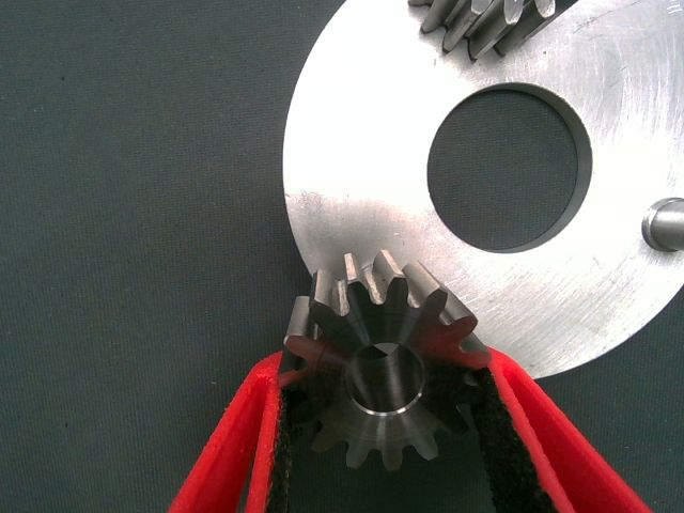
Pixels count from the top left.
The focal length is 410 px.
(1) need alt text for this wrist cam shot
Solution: Red-and-black gripper fingers holding a metal gear near a silver disc with a hole in the middle.
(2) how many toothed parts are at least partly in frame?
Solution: Two
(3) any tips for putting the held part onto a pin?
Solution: Keep it level, line up the bore, don't force it
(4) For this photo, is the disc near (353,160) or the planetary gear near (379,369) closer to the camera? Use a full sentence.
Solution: Weighing the disc near (353,160) against the planetary gear near (379,369) for camera distance, the nearer is the planetary gear.
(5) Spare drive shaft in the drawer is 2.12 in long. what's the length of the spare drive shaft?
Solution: 2.12 in
